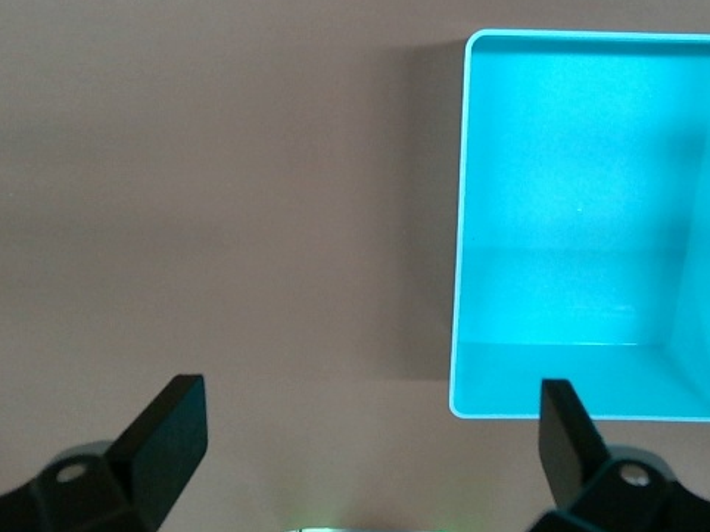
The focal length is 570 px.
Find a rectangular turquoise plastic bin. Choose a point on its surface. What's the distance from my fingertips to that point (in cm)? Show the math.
Where the fingertips would meet: at (378, 391), depth: about 16.4 cm
Rectangular turquoise plastic bin: at (623, 155), depth: about 51.4 cm
Forward = object depth - fingertip depth = 51.4 - 16.4 = 35.0 cm
Right of the fingertips: about 19.9 cm
Down from the fingertips: about -8.5 cm
Total distance = sqrt(forward^2 + right^2 + down^2) = sqrt(35.0^2 + 19.9^2 + (-8.5)^2) = 41.1 cm
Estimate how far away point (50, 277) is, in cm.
55.3
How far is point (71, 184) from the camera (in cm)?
52.6
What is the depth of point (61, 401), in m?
0.593
